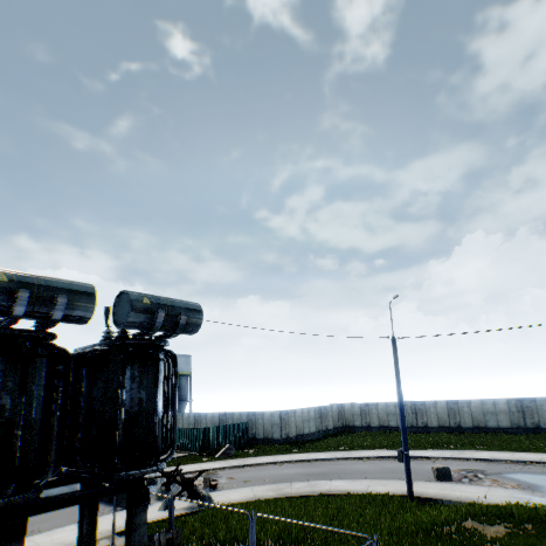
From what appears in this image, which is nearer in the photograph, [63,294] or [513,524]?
[63,294]

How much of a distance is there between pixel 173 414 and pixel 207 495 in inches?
500

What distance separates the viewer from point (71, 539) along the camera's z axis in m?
15.1

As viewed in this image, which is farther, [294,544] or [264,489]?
[264,489]

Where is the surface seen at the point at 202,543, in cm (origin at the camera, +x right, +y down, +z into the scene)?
(-251, 992, 1311)

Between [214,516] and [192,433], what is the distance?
23.1 metres

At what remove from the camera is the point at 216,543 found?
1309cm

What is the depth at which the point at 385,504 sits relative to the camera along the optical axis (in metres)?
15.4

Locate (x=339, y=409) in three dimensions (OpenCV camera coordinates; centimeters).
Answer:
(881, 1802, 4641)

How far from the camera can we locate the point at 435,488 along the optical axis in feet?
57.9

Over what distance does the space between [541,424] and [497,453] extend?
1144 cm

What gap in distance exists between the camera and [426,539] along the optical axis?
35.5 ft

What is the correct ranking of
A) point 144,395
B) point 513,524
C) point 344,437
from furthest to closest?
point 344,437, point 513,524, point 144,395

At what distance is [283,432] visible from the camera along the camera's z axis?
38.2 m

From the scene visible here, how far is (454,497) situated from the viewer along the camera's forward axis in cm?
1590

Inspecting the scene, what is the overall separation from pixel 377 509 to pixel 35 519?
55.8 feet

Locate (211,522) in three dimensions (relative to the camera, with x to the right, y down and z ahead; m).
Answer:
(-2.47, 10.24, 14.70)

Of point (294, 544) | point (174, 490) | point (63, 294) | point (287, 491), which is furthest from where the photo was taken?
point (174, 490)

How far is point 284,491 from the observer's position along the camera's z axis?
19.5m

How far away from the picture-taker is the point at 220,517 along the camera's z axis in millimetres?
15378

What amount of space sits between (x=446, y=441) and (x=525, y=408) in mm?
9808

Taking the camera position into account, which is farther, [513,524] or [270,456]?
[270,456]

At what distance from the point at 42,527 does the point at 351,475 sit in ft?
54.6
